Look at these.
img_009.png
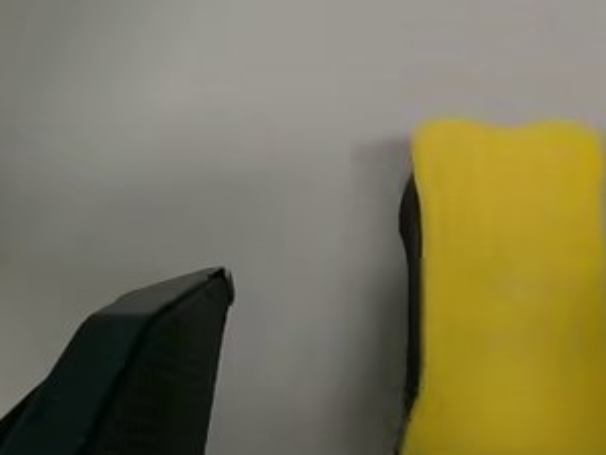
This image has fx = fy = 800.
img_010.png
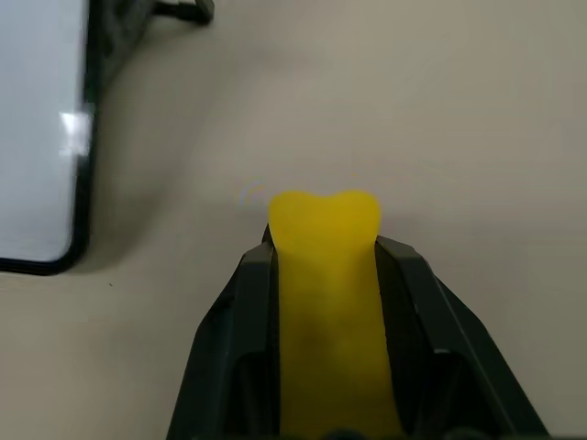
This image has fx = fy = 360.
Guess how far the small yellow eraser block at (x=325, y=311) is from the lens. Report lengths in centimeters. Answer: 8.5 centimeters
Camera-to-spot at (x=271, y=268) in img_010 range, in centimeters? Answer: 7.8 centimeters
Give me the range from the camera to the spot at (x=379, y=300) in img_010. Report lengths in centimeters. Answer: 8.5 centimeters
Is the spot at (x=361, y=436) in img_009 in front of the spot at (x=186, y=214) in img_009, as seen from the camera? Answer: yep
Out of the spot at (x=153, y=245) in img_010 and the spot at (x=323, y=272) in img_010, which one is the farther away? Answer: the spot at (x=153, y=245) in img_010
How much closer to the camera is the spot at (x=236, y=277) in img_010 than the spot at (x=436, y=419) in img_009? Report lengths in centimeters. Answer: 3.8 centimeters
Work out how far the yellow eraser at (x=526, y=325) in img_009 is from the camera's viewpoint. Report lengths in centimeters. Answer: 12.2 centimeters
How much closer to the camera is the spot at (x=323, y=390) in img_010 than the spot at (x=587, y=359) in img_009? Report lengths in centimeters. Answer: 3.9 centimeters
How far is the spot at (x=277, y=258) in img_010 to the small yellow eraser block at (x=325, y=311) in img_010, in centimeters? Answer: 1.7 centimeters
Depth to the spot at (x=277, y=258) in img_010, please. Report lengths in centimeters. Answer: 8.9 centimeters
